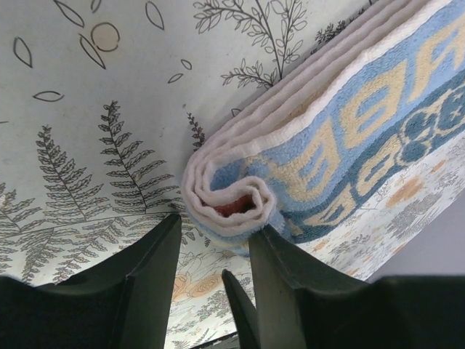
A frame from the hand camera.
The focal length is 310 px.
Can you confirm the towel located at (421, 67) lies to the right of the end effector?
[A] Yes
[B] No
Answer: [A] Yes
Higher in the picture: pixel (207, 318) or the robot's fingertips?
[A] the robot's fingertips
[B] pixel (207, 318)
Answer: [A] the robot's fingertips
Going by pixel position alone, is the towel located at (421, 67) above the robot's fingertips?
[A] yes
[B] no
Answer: [A] yes
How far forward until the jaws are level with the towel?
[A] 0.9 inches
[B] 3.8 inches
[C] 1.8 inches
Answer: [C] 1.8 inches
